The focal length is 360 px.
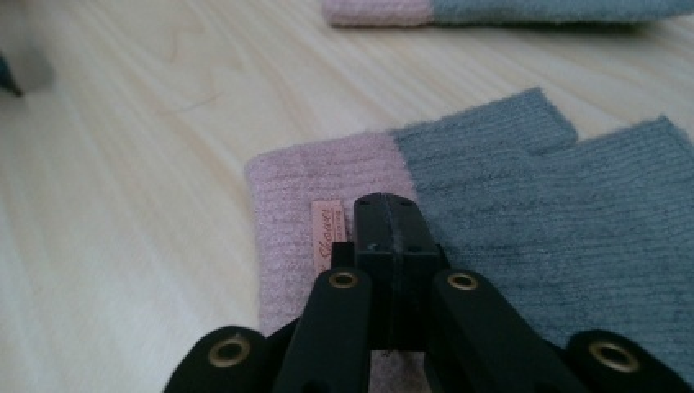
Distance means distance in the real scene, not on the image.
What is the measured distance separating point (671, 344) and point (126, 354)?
14.8cm

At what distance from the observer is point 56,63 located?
0.583 feet

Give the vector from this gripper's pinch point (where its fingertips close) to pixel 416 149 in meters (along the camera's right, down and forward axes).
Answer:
(0.017, -0.024, 0.021)

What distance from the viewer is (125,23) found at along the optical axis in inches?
7.37

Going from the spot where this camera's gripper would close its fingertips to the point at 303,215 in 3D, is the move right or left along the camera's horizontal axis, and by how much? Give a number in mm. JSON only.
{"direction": "left", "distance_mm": 22}

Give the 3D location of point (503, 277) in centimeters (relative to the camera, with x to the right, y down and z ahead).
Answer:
(4.1, 2.1, 9.3)

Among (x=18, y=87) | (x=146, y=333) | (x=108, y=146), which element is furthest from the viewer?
(x=18, y=87)

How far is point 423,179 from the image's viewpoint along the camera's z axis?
0.12 metres

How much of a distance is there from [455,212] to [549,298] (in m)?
0.03

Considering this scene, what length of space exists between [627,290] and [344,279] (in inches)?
2.88

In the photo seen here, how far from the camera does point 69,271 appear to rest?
0.410ft

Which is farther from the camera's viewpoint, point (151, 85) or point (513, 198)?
point (151, 85)

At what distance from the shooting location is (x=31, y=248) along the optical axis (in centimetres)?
13.1

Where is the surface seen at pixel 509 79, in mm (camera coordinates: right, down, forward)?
(69, -49, 149)

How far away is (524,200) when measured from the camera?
0.10 meters

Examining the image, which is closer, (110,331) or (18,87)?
(110,331)

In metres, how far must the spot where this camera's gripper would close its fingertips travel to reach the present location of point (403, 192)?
0.01

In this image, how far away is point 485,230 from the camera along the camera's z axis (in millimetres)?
100

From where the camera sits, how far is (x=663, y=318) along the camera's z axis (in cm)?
8.4

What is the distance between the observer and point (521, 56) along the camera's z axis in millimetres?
154

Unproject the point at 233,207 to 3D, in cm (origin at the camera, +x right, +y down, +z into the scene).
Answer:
(-4.2, 0.4, 13.2)

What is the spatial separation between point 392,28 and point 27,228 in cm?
17.4

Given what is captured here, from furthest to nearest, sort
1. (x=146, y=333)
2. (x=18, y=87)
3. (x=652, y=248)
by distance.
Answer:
(x=18, y=87), (x=146, y=333), (x=652, y=248)

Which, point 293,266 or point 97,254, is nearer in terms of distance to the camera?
point 293,266

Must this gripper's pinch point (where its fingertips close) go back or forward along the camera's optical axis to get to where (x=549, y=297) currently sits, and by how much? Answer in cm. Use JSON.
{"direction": "back", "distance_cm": 2.2}

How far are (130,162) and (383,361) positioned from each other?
126mm

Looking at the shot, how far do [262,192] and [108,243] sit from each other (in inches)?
2.35
